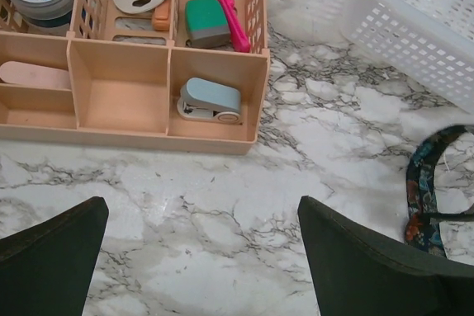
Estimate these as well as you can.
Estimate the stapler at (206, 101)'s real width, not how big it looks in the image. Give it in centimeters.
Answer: Best guess: 5.8 centimeters.
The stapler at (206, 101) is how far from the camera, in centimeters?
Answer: About 30.1 centimeters from the camera.
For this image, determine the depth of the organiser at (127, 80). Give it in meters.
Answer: About 0.316 meters.
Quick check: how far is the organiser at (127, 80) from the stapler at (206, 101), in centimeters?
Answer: 8.3 centimeters or so.
